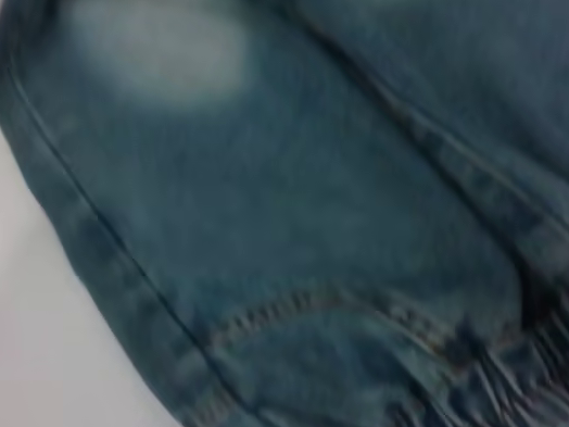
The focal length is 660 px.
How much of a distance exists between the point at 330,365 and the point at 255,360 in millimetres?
35

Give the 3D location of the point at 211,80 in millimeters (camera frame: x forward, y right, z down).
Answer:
(387, -43, -78)

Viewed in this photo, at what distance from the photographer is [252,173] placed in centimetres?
34.7

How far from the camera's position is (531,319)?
0.278 metres

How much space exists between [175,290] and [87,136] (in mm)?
123

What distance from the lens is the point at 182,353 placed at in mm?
307

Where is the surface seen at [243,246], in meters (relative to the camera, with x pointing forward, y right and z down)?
(0.327, -0.020, 0.016)

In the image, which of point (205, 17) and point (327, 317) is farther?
point (205, 17)

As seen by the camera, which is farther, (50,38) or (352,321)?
(50,38)

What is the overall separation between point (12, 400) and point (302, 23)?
10.18 inches

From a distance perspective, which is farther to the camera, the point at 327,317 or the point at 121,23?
the point at 121,23

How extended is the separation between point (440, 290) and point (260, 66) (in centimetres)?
17.2

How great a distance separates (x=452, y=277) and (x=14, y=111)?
0.290m

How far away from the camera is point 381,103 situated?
0.352 m

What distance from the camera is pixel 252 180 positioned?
34.5 cm

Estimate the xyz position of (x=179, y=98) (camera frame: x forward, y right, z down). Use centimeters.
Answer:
(38.7, -6.2, -6.8)

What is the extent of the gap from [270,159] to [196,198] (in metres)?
0.045

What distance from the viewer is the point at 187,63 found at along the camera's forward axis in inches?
15.69

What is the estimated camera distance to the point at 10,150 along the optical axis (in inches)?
15.92

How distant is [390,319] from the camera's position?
29.1 cm

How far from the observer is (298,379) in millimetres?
288
